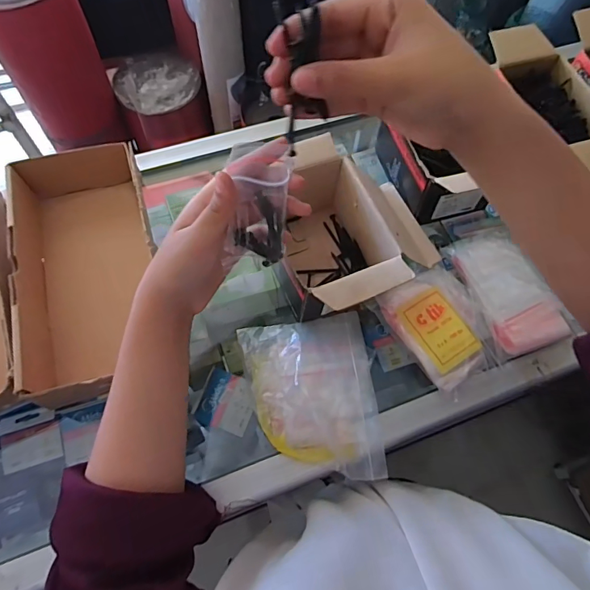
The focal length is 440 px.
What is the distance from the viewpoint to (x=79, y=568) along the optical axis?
277 mm

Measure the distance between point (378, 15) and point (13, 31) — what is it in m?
1.183

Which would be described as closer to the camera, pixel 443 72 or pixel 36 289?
pixel 443 72

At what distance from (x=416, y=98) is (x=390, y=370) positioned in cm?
35.8

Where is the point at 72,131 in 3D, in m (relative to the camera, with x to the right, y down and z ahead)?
(-0.659, -0.485, 1.293)

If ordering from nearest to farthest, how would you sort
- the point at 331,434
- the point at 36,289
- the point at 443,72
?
the point at 443,72
the point at 331,434
the point at 36,289

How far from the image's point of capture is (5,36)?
3.419 feet

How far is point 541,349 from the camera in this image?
41.3 cm

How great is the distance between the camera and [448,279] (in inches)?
17.22

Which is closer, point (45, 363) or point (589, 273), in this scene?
point (589, 273)

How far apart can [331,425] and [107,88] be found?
1.302 meters

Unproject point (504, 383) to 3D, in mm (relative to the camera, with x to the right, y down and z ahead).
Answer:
(194, 82, 403)

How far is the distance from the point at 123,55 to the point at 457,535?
1.550 metres

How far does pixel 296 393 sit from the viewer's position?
0.374 m

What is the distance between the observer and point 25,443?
0.488m

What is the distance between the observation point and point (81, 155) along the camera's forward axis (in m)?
0.452

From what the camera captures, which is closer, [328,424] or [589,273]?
[589,273]

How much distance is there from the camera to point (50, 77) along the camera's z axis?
1.154m

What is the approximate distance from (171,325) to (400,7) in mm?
235

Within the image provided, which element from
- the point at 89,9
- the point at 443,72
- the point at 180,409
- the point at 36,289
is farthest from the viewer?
the point at 89,9

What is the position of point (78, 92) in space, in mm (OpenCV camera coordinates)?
(-602, -563, 1215)

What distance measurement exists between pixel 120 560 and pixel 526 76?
0.607m

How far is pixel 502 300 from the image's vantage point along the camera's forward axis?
41.4 centimetres
